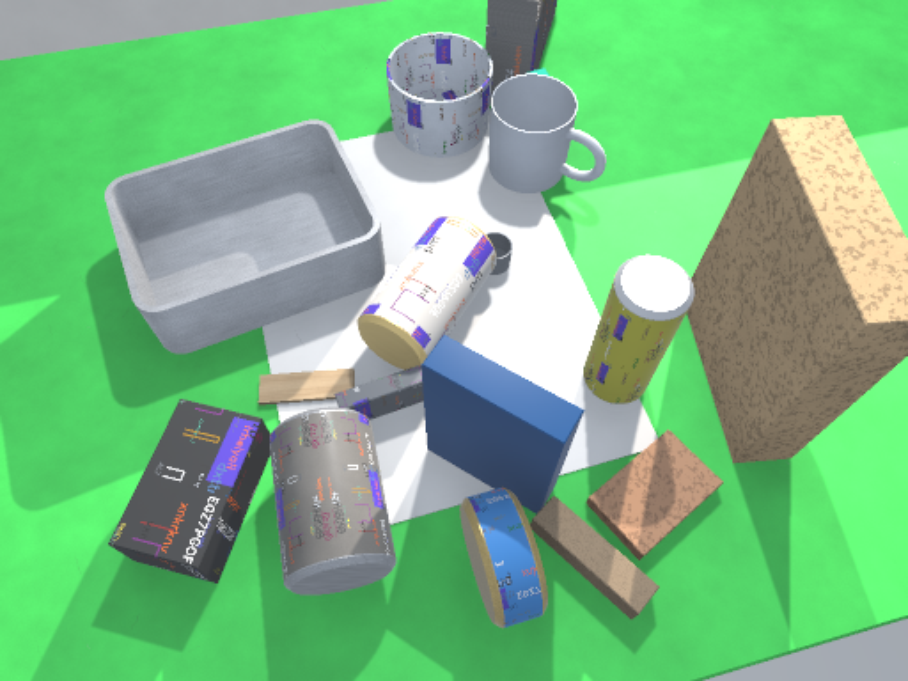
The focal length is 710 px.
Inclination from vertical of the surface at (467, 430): 0°
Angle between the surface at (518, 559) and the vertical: 71°
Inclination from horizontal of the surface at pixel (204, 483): 0°
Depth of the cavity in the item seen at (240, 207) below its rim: 5.9cm
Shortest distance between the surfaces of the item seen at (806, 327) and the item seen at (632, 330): 4.9cm
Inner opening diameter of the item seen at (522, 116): 7.5cm
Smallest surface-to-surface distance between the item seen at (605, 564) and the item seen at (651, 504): 1.2cm
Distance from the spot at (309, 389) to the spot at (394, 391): 7.9cm
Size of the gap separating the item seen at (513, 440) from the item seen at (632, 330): 8.3cm
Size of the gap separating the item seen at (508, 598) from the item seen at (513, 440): 1.1cm
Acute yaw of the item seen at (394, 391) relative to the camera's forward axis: 68°
